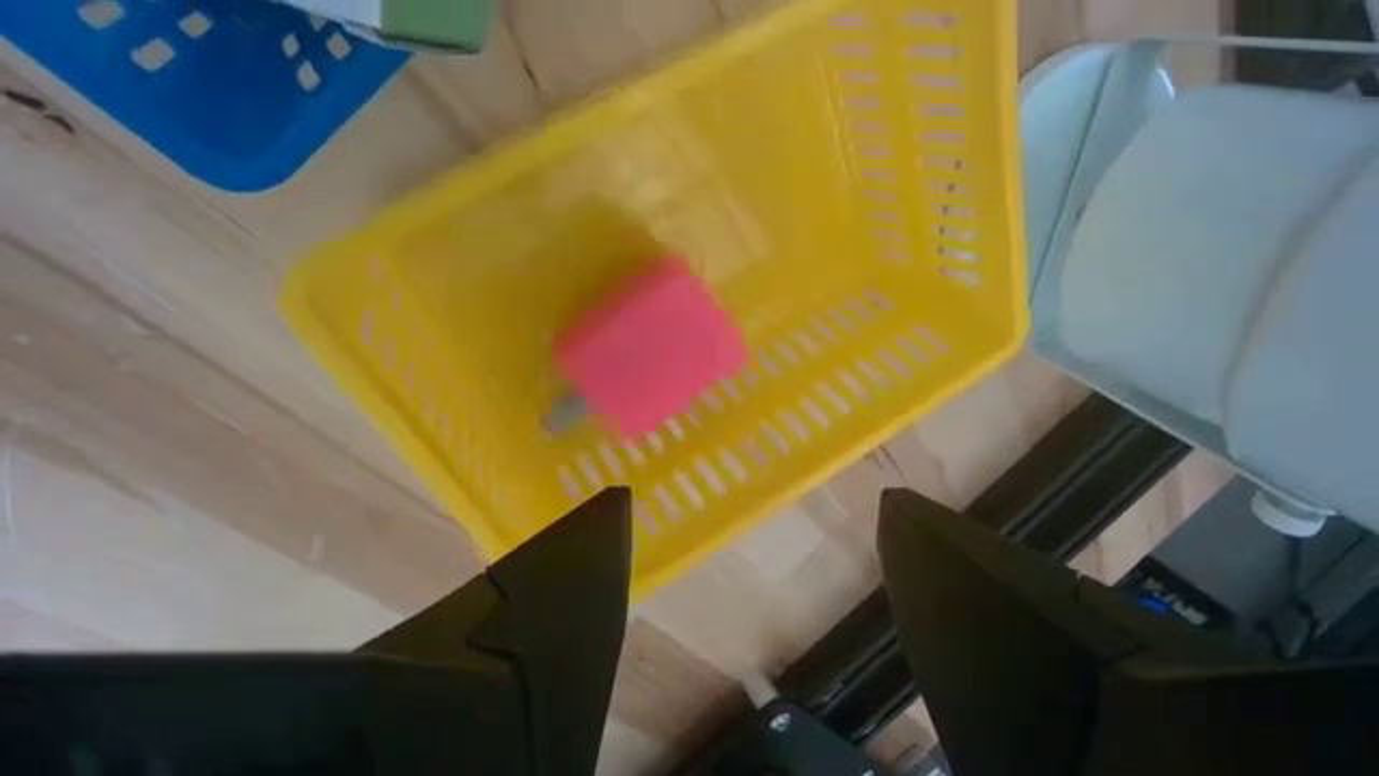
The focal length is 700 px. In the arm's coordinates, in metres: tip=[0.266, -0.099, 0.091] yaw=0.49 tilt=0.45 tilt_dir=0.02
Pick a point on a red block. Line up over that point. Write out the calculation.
Red block: at (645, 354)
Where the gripper would land: (622, 330)
Gap right in the image ≈ 0.005 m
Gap up in the image ≈ -0.007 m
Image right, in the arm's axes = (cos(yaw), sin(yaw)) = (cos(0.49), sin(0.49)) = (0.882, 0.471)
Image up, in the arm's axes = (-sin(yaw), cos(yaw)) = (-0.471, 0.882)
Move = gap right * image right + gap up * image up = 0.005 * (0.882, 0.471) + (-0.007) * (-0.471, 0.882) = (0.008, -0.004) m
Goal = tip + move = (0.266, -0.099) + (0.008, -0.004) = (0.274, -0.103) m
Length of the move = sqrt(0.008^2 + (-0.004)^2) = 0.009 m
Lined up before the move (within 0.02 m)? 0.009 < 0.02, so yes
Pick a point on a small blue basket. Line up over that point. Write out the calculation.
Small blue basket: at (216, 87)
Where the gripper would land: (622, 330)
Gap right in the image ≈ -0.062 m
Gap up in the image ≈ 0.059 m
Image right, in the arm's axes = (cos(yaw), sin(yaw)) = (cos(0.49), sin(0.49)) = (0.882, 0.471)
Image up, in the arm's axes = (-sin(yaw), cos(yaw)) = (-0.471, 0.882)
Move = gap right * image right + gap up * image up = -0.062 * (0.882, 0.471) + 0.059 * (-0.471, 0.882) = (-0.082, 0.023) m
Goal = tip + move = (0.266, -0.099) + (-0.082, 0.023) = (0.184, -0.076) m
Length of the move = sqrt((-0.082)^2 + 0.023^2) = 0.085 m
Lined up before the move (within 0.02 m)? 0.085 >= 0.02, so no
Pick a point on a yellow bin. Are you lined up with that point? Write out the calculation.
Yellow bin: at (794, 216)
Where the gripper would land: (622, 330)
Gap right in the image ≈ 0.067 m
Gap up in the image ≈ 0.009 m
Image right, in the arm's axes = (cos(yaw), sin(yaw)) = (cos(0.49), sin(0.49)) = (0.882, 0.471)
Image up, in the arm's axes = (-sin(yaw), cos(yaw)) = (-0.471, 0.882)
Move = gap right * image right + gap up * image up = 0.067 * (0.882, 0.471) + 0.009 * (-0.471, 0.882) = (0.055, 0.039) m
Goal = tip + move = (0.266, -0.099) + (0.055, 0.039) = (0.321, -0.060) m
Length of the move = sqrt(0.055^2 + 0.039^2) = 0.067 m
Lined up (within 0.02 m)? 0.067 >= 0.02, so no
